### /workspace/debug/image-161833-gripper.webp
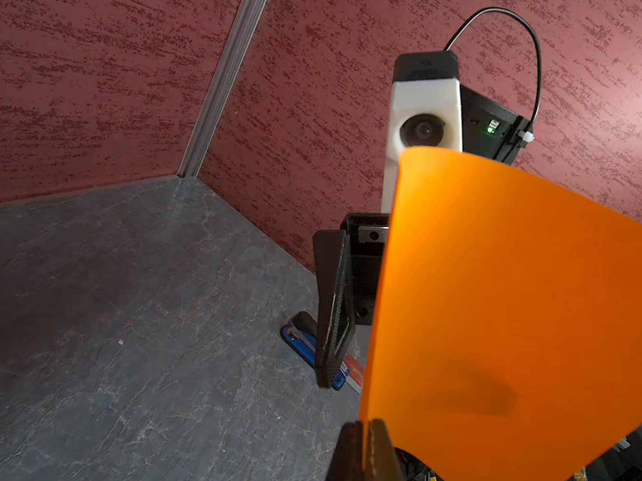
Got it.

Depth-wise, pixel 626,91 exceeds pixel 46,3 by 7.3 cm.
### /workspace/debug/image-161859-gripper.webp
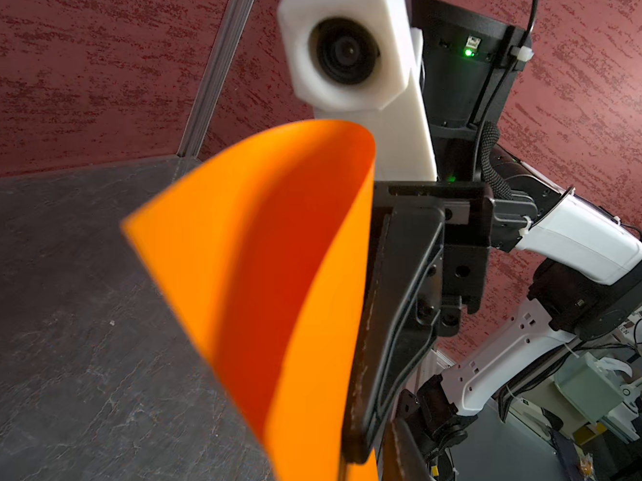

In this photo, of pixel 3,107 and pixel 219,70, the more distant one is pixel 219,70.
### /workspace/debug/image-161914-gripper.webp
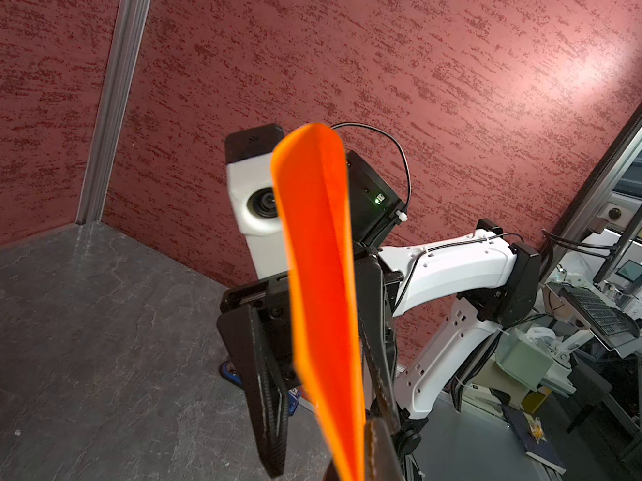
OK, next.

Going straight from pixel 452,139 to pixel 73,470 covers 79.6 cm.
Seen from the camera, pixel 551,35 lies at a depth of 61.0 cm.
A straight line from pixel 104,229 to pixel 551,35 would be 106.4 cm long.
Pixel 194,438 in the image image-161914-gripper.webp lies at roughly 50.4 cm from the camera.
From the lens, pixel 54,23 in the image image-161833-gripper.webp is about 50.7 cm away.
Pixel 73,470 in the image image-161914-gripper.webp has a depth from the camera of 42.1 cm.
